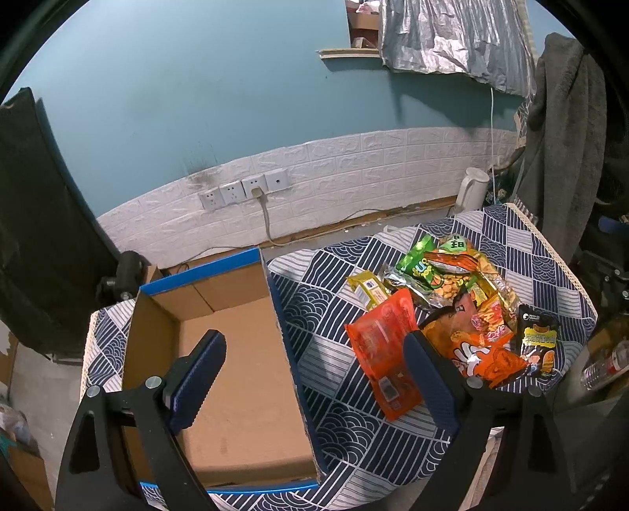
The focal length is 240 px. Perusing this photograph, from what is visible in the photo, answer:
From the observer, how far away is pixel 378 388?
269 mm

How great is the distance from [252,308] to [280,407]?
0.18 m

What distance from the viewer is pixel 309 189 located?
2.930 ft

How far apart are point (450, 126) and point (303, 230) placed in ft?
2.63

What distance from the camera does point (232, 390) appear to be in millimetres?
311

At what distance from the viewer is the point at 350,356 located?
12.18 inches

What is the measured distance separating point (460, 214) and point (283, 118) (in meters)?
0.60

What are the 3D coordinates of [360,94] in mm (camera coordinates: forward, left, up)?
(653, -159, 573)

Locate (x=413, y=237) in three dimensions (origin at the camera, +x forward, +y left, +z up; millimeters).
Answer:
(450, -201, 56)

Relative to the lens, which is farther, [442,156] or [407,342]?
[442,156]

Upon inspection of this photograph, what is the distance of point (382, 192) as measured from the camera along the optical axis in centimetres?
97.4

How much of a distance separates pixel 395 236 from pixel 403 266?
0.07 metres

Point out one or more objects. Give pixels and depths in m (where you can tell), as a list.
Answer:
- desk (542, 256)
- red-orange flat pouch (383, 353): 0.284 m
- open cardboard box (244, 377): 0.324 m

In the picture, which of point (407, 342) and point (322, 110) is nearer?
point (407, 342)

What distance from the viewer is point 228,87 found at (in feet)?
1.81

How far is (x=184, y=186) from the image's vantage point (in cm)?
75.5

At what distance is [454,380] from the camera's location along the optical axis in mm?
69

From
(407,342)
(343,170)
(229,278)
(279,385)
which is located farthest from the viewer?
(343,170)
